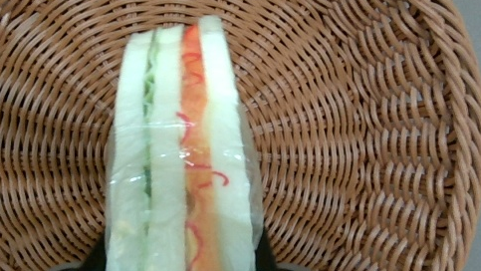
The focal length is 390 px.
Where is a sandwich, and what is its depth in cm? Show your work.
Position in the image: (178, 195)
Endpoints: (106, 182), (260, 189)
Size in pixels = sqrt((260 - 106)^2 + (189 - 182)^2) = 154 px
Physical size: about 5.4 cm
Depth = focal length * physical size / size in pixels = 390 * 5.4 / 154 = 13.7 cm
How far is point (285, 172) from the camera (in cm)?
21.8
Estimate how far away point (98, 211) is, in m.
0.214
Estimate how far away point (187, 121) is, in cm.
14.1
